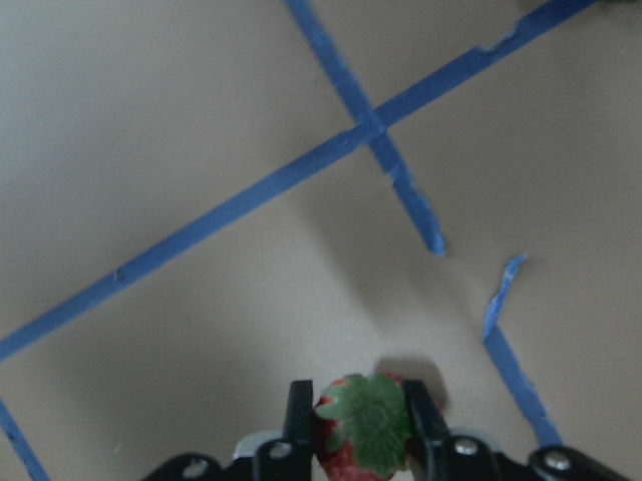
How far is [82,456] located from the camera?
0.237m

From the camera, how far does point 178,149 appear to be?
0.690 ft

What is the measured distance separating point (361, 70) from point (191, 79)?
0.075 meters

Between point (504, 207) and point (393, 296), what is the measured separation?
0.059m

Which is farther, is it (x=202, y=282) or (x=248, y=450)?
(x=202, y=282)

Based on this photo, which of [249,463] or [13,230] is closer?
[249,463]

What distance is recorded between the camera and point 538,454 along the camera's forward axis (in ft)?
0.354

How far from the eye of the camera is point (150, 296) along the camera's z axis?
0.220 m

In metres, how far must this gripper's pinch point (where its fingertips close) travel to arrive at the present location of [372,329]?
0.052

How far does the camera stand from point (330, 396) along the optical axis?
0.156 m

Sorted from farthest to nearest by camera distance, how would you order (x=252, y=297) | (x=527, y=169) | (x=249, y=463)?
(x=252, y=297), (x=527, y=169), (x=249, y=463)

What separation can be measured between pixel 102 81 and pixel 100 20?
0.088ft

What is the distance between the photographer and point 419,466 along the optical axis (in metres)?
0.133

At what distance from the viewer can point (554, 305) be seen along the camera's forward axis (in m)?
0.195

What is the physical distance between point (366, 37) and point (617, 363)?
6.78 inches

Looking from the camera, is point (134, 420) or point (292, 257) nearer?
point (292, 257)

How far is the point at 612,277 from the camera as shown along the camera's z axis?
19.1 cm

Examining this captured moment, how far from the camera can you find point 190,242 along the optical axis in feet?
0.703

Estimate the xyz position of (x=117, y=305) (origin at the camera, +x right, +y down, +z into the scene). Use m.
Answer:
(-0.098, 0.030, 0.224)

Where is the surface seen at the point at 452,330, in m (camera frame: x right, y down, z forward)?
(0.057, 0.038, 0.203)

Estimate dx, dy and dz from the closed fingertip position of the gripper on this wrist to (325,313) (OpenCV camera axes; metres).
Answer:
(-0.011, -0.026, 0.049)

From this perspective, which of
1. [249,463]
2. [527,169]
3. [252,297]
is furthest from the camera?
[252,297]

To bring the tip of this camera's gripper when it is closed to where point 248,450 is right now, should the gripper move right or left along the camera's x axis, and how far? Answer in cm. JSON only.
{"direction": "left", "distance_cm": 3.1}

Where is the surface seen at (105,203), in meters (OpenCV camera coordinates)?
(-0.102, -0.018, 0.218)

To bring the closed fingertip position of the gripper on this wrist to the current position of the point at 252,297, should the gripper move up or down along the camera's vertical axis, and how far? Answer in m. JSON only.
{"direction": "up", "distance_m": 0.033}

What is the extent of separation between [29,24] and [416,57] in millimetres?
177

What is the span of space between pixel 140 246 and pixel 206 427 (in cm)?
9.3
